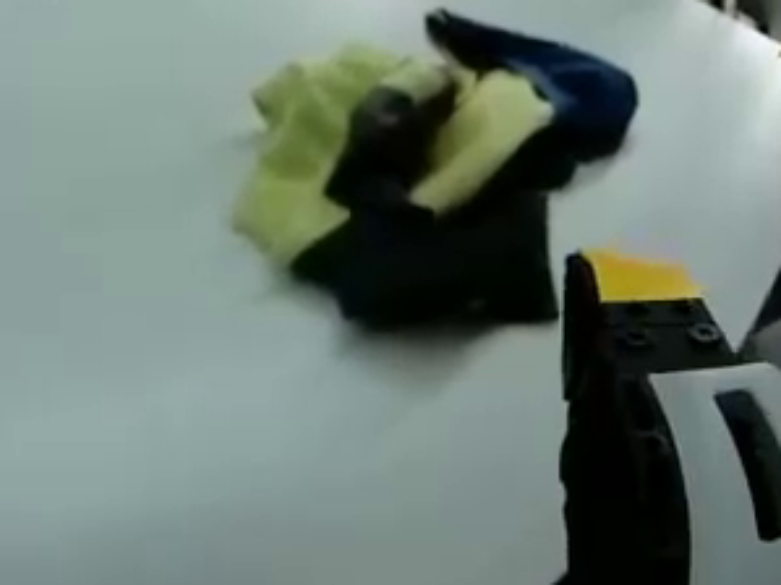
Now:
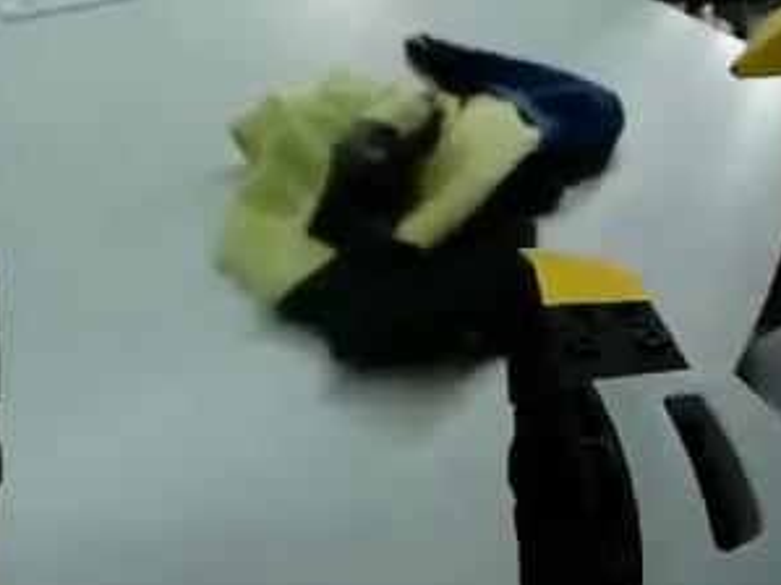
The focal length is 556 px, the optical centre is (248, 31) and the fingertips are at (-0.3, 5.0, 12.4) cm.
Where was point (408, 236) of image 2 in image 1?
[422, 200]
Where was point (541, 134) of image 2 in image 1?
[555, 109]
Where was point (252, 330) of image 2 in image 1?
[266, 289]
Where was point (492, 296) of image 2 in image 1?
[504, 268]
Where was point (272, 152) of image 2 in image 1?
[294, 121]
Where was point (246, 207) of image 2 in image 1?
[267, 172]
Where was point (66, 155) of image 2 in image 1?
[90, 122]
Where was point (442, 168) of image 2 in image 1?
[456, 138]
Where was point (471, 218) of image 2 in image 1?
[483, 187]
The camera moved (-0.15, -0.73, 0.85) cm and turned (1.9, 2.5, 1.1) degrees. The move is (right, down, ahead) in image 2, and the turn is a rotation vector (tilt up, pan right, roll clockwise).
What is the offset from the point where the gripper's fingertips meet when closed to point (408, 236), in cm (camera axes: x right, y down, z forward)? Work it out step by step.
In image 1: (422, 200)
Lens distortion: too large to triangulate
Depth by eye: about 24.7 cm
Right of the camera: about 7.7 cm
Down from the camera: about 9.9 cm
Offset = (right, down, depth) - fingertips = (7.7, 9.9, 24.7) - (-0.3, 5.0, 12.4) = (8.0, 4.9, 12.3) cm
Is that point where the fingertips would close? no
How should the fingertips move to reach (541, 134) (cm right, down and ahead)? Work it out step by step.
In image 1: (555, 109)
Lens distortion: too large to triangulate
Depth by eye: about 29.7 cm
Right of the camera: about 17.7 cm
Down from the camera: about 6.2 cm
Offset = (right, down, depth) - fingertips = (17.7, 6.2, 29.7) - (-0.3, 5.0, 12.4) = (18.0, 1.2, 17.3) cm
Is that point where the fingertips would close? no
